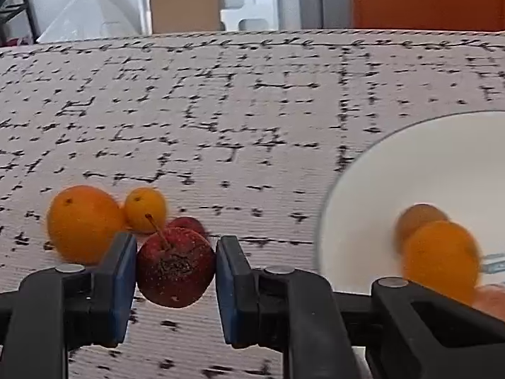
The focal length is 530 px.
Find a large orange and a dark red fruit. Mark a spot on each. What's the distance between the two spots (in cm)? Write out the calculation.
Large orange: pixel (84, 215), depth ≈ 25.8 cm
Dark red fruit: pixel (174, 260), depth ≈ 12.0 cm
Offset across the image ≈ 4.9 cm
Depth offset = 25.8 − 12.0 = 13.8 cm
Straight-line distance = √(offset across the image² + depth offset²) = √(4.9² + 13.8²) = 14.6 cm
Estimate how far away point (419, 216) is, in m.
0.219
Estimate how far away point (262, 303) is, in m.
0.096
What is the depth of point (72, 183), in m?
0.326
